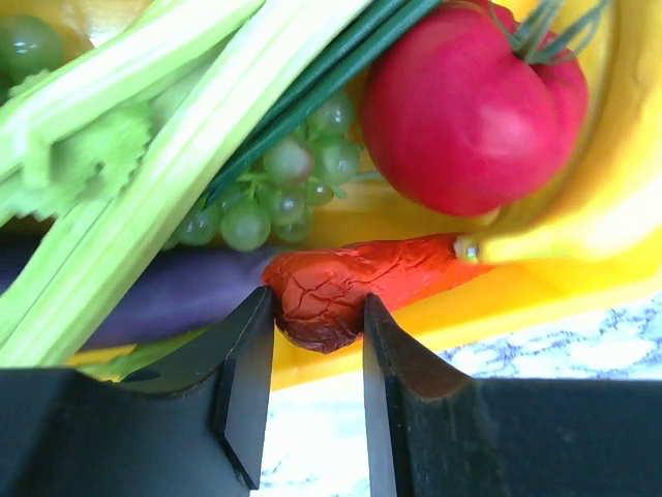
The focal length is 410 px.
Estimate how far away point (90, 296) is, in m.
0.116
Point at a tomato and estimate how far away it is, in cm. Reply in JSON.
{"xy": [465, 104], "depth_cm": 11.9}
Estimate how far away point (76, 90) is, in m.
0.102
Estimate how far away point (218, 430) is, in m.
0.074
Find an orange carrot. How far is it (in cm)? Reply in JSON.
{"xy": [393, 267], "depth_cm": 15.4}
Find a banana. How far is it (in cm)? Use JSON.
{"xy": [610, 155], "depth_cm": 14.5}
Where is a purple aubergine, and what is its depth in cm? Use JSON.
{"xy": [155, 300], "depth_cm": 15.3}
